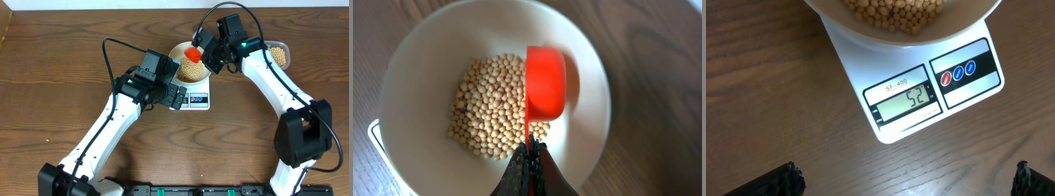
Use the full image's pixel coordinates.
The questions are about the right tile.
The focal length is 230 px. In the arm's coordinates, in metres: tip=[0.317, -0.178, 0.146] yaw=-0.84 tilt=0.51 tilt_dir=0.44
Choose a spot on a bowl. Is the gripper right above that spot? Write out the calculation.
Bowl: pixel (985, 10)
Where the gripper would land: (887, 136)
Error right in the image: about 0.061 m
Error up in the image: about 0.098 m
Image right, in the arm's axes = (cos(yaw), sin(yaw)) = (cos(-0.84), sin(-0.84)) = (0.667, -0.745)
Image up, in the arm's axes = (-sin(yaw), cos(yaw)) = (0.745, 0.667)
Move = error right * image right + error up * image up = 0.061 * (0.667, -0.745) + 0.098 * (0.745, 0.667) = (0.114, 0.020) m
New position = tip + move = (0.317, -0.178) + (0.114, 0.020) = (0.431, -0.158) m
Distance to move = sqrt(0.114^2 + 0.020^2) = 0.116 m
Lined up (within 0.02 m)? 0.116 >= 0.02, so no
